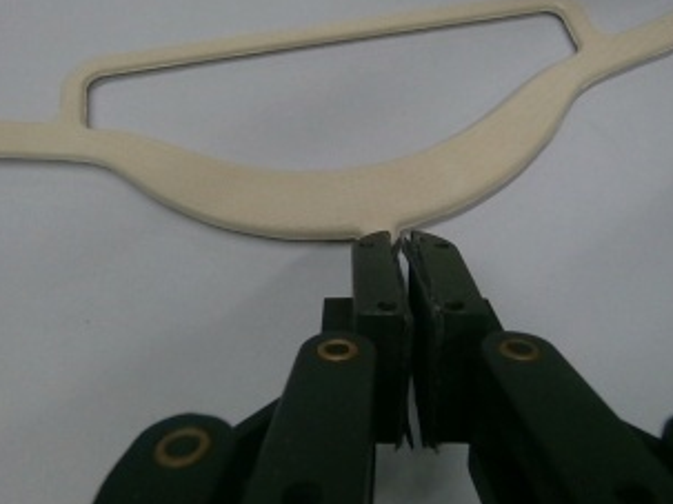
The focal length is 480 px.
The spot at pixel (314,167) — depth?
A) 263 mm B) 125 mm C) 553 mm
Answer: B)
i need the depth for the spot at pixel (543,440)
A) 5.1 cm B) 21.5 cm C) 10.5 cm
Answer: A)
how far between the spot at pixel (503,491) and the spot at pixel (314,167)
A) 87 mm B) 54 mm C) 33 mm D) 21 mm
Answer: A)
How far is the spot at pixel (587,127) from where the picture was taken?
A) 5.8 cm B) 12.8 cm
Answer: B)
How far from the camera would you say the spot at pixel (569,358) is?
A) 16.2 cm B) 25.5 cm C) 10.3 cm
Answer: C)
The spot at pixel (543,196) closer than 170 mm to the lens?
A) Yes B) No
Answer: A)
